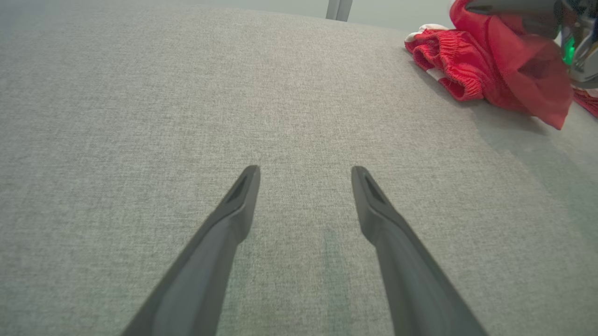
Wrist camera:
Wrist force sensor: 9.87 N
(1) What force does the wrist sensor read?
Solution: The wrist force sensor reads 9.87 N.
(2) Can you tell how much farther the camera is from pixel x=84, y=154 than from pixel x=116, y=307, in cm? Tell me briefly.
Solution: About 3.7 centimetres.
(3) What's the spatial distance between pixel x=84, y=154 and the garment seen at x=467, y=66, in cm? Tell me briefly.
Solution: roughly 33.3 centimetres
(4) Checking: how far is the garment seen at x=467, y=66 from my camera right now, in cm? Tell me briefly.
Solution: The garment seen at x=467, y=66 sits about 22.8 centimetres away.
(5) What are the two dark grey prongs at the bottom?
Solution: They are the fingers of a gripper.
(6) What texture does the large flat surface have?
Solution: It has a fine, speckled, woven-looking texture.
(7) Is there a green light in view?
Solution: Yes, a green light is glowing near the top right.
